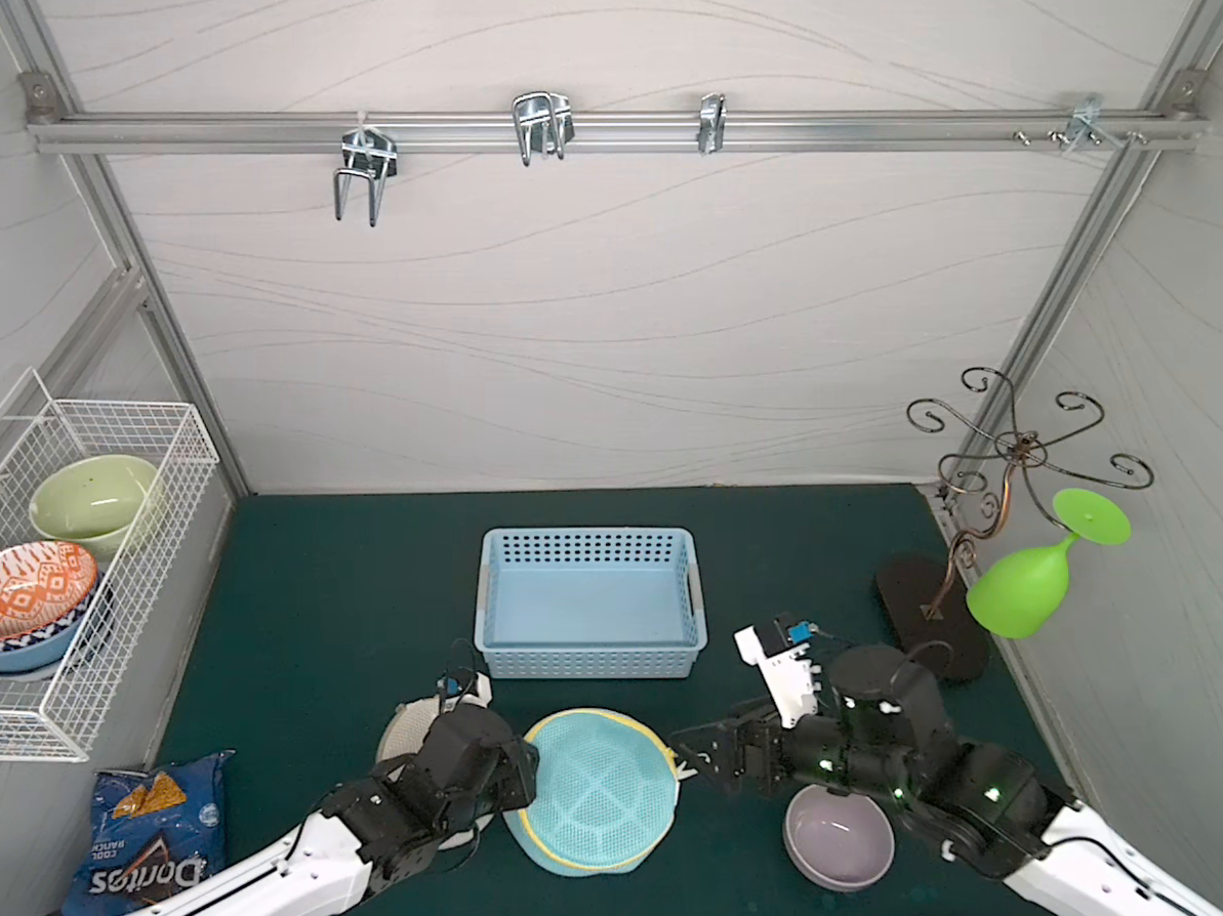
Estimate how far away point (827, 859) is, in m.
0.830
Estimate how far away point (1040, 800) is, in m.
0.516
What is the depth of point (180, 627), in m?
1.078
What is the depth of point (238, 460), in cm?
120.6
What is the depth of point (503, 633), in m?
1.062
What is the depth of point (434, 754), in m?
0.626
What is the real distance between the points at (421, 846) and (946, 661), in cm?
75.9
